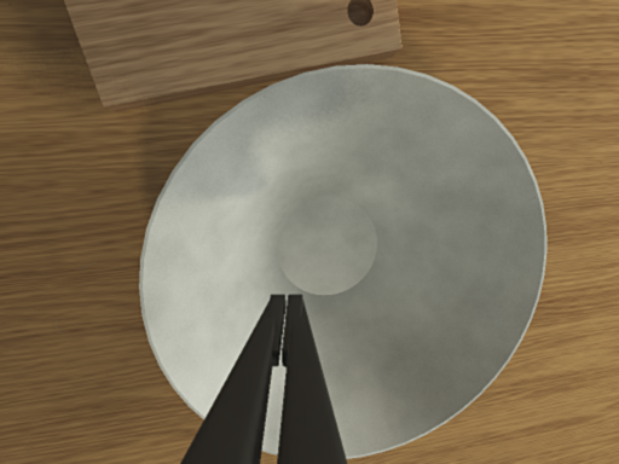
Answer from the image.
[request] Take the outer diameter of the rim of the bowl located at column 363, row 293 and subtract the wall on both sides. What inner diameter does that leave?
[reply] 9 in
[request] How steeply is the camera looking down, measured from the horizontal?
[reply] 74 deg
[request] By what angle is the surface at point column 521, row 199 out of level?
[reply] 55 deg
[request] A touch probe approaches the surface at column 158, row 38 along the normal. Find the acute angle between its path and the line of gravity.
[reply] 0 deg
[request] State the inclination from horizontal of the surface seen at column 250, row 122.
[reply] 55 deg
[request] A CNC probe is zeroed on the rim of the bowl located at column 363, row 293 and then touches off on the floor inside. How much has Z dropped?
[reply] 3 in
